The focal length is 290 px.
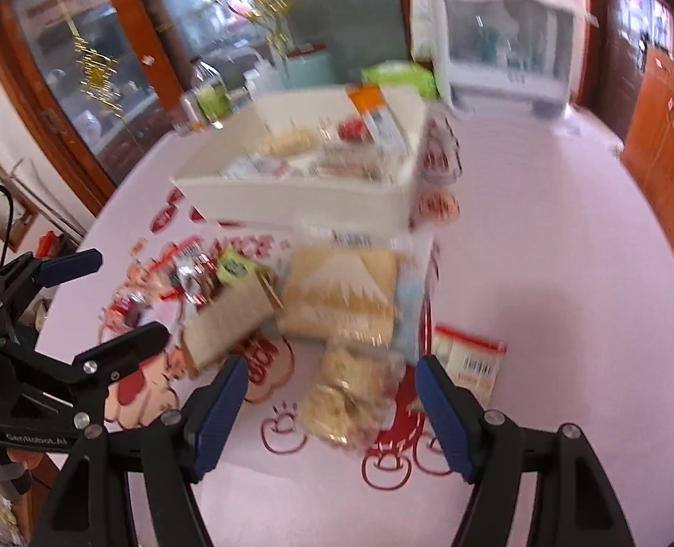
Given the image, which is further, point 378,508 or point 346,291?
point 346,291

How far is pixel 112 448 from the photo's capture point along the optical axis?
0.06 m

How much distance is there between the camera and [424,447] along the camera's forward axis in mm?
194

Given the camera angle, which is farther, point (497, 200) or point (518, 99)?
point (518, 99)

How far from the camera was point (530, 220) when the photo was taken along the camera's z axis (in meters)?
0.29

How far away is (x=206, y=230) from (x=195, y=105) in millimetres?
433

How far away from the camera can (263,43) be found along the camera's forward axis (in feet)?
1.69

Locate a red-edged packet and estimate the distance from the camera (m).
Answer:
(470,359), 0.215 m

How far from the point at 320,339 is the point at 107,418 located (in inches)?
11.87

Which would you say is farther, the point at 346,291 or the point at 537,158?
the point at 537,158

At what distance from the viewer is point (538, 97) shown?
0.34 metres

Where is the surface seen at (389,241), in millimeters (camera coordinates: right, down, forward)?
(50, -31, 274)

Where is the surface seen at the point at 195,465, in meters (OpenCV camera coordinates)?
(-0.037, 0.051, 0.058)

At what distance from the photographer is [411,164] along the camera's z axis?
246mm

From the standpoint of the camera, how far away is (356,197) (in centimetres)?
26.0

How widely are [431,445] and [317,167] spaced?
1.080ft

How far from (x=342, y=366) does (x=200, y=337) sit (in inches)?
6.00

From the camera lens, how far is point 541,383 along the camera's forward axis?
197 millimetres
